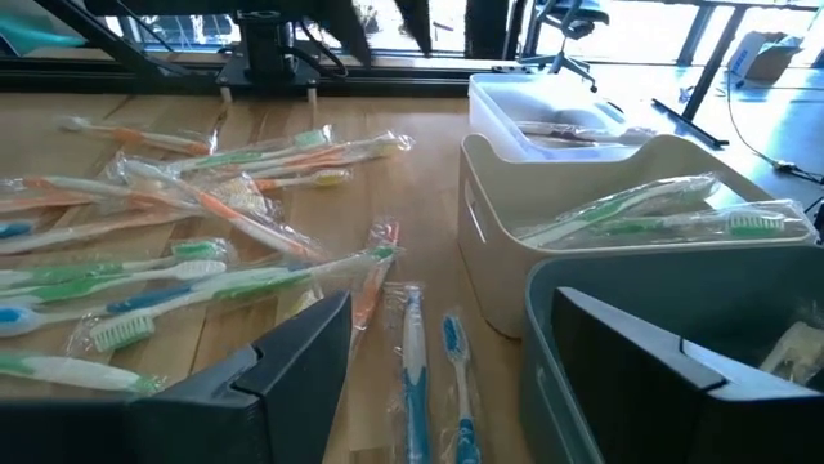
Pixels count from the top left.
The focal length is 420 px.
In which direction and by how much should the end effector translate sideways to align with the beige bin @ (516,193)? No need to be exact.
7 centimeters to the right
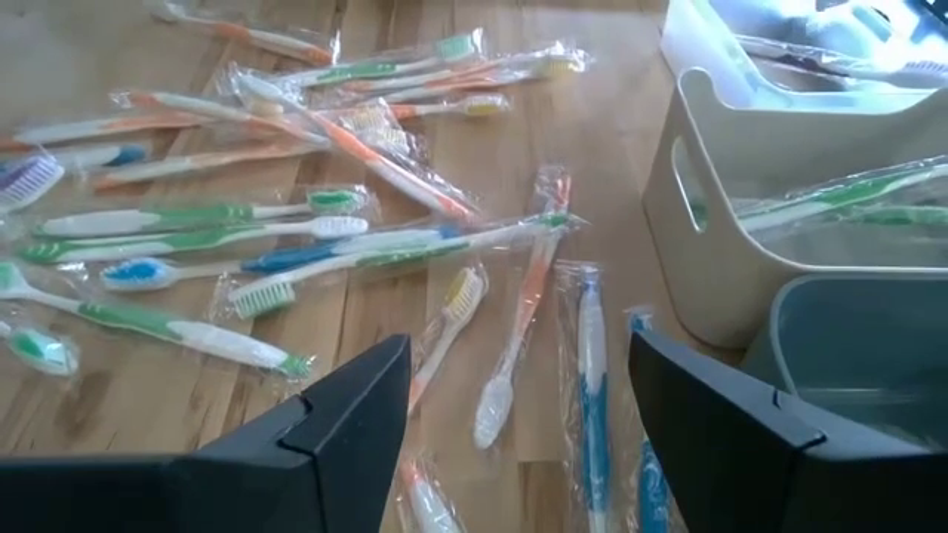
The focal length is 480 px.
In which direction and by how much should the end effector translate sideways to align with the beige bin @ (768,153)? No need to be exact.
17 centimeters to the right
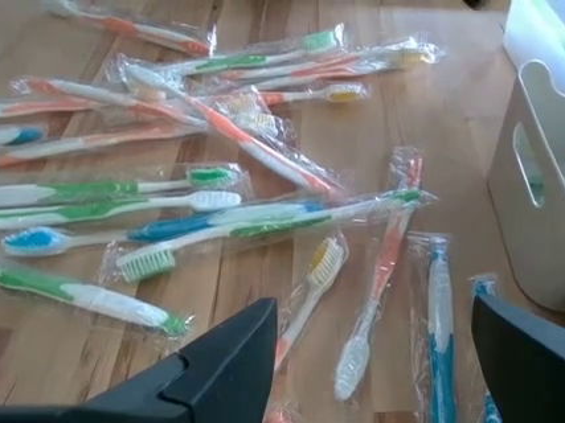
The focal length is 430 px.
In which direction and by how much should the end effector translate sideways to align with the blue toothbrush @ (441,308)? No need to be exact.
4 centimeters to the right
